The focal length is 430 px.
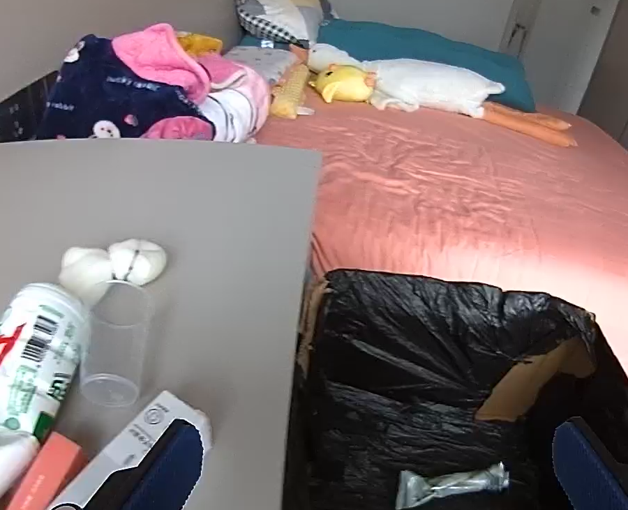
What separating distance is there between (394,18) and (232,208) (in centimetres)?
276.5

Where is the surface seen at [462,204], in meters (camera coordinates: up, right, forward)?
(0.130, 0.354, 0.999)

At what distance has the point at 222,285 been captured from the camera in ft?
0.920

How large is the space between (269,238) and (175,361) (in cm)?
12.7

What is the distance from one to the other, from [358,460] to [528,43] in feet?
14.002

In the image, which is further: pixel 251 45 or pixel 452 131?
pixel 251 45

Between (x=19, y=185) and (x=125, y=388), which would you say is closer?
(x=125, y=388)

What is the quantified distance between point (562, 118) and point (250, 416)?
2.200 m

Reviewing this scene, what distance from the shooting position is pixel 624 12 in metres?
2.163

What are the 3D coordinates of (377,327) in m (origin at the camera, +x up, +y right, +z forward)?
(-0.078, 0.069, 0.460)

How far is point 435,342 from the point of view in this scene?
0.463m

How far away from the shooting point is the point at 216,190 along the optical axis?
1.226ft

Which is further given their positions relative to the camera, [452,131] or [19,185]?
[452,131]

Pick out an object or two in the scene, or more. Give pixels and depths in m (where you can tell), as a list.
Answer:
- clear cup [117,343]
- small white plush [117,263]: 0.258 m
- black bag [414,315]: 0.447 m
- orange box [40,484]: 0.143 m
- pink sheet [483,204]: 1.010 m
- crumpled silvery wrapper [452,488]: 0.425 m

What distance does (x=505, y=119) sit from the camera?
1522mm

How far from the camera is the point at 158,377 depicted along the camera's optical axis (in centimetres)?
21.9

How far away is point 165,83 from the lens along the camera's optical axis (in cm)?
57.8

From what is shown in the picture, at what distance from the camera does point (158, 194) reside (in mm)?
361
